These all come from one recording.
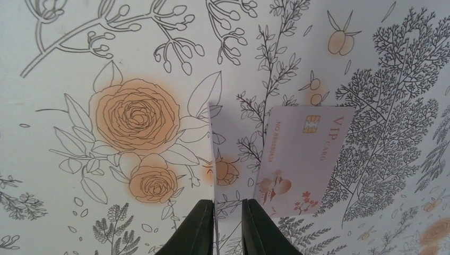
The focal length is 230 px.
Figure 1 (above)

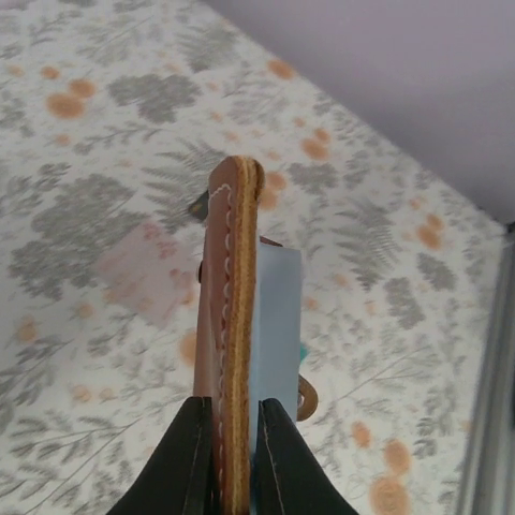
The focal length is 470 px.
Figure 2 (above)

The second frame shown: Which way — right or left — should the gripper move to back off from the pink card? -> right
